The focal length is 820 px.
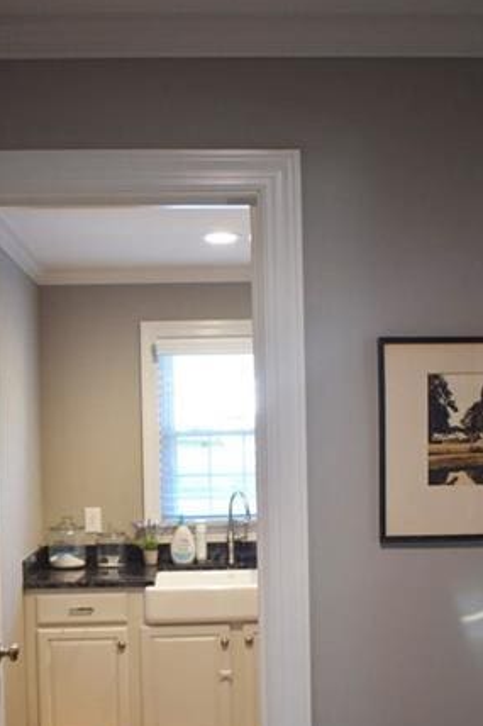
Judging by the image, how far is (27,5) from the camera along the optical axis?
187 cm

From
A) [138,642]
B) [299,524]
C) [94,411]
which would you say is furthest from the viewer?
[94,411]

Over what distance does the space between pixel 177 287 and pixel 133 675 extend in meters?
2.07

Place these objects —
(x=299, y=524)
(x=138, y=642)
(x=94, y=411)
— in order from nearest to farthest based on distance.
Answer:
(x=299, y=524) → (x=138, y=642) → (x=94, y=411)

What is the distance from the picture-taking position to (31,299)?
439 centimetres

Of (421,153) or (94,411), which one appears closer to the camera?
(421,153)

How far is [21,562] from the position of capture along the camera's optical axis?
3765 mm

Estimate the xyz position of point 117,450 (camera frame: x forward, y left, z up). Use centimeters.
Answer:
(455, 68, -49)

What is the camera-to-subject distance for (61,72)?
1.96m

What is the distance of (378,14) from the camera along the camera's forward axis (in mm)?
1927

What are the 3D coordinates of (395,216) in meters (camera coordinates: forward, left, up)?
(1.95, -0.36, 0.34)

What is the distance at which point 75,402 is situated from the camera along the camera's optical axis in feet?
14.9

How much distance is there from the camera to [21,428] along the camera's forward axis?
13.1 ft

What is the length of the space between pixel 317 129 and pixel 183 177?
1.08ft

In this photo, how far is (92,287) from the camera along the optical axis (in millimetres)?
4591

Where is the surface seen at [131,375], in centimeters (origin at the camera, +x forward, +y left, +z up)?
(459, 61, -8)

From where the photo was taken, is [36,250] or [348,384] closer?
[348,384]

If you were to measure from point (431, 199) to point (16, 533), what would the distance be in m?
2.56

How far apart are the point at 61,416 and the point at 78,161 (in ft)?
9.11

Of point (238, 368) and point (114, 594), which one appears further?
point (238, 368)

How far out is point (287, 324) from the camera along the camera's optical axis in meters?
1.90

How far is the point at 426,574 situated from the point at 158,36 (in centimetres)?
137

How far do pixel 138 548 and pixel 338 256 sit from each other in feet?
9.32
